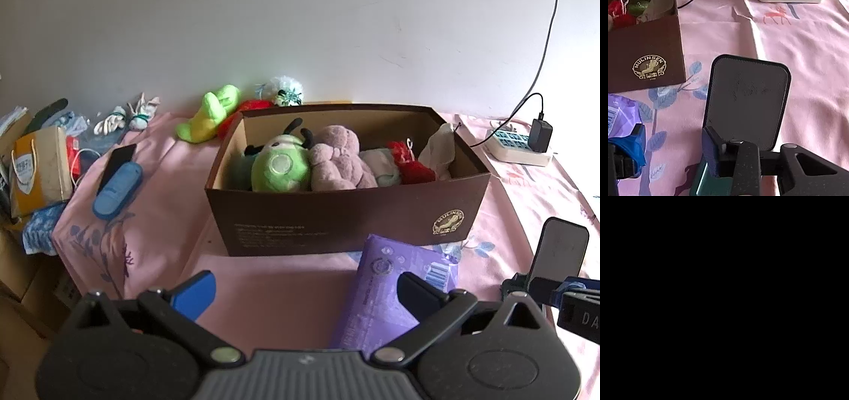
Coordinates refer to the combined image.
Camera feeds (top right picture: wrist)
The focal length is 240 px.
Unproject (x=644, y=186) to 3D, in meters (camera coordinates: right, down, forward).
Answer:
(-0.086, 0.097, 0.241)

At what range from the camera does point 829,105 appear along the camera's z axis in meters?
0.324

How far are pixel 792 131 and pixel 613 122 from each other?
8.20 inches

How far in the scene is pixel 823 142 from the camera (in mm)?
289

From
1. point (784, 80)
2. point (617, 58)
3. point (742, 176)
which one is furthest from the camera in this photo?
point (617, 58)

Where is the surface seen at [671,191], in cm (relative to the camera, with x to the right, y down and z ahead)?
(-5.6, 10.0, 24.2)

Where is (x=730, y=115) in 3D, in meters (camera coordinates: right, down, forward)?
(0.001, 0.015, 0.216)

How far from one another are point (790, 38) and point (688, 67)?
18.9cm

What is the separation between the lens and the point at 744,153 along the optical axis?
0.088m

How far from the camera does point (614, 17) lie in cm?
29.7

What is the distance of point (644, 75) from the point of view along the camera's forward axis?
300mm

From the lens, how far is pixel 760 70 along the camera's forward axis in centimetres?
20.2

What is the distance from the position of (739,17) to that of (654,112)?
9.68 inches

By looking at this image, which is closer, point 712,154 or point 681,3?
point 712,154

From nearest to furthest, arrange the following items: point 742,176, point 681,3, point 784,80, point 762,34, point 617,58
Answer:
point 742,176
point 784,80
point 617,58
point 762,34
point 681,3

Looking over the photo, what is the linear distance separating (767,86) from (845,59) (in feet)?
0.846

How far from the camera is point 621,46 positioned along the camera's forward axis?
251 millimetres

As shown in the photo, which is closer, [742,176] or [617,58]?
[742,176]

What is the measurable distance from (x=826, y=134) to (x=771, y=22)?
23.7 cm

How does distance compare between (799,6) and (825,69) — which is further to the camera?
(799,6)

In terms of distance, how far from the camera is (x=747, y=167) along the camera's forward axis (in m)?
0.079

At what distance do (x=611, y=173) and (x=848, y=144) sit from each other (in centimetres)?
29.5

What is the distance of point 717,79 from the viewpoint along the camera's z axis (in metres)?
0.208
